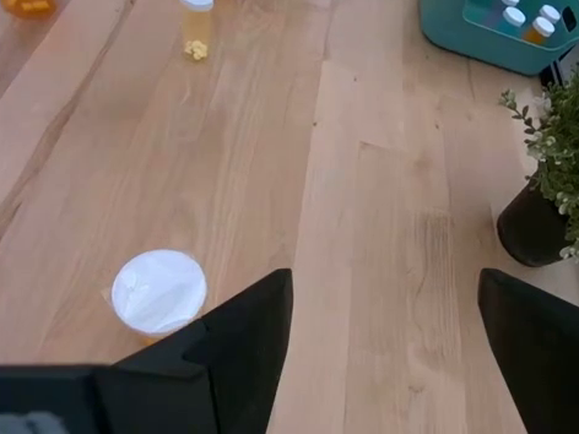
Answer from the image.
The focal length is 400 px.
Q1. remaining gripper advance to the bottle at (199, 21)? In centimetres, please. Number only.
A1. 27.6

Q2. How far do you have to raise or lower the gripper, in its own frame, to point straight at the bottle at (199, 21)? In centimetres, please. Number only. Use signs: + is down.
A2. -9.3

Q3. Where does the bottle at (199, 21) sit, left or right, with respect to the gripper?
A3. left

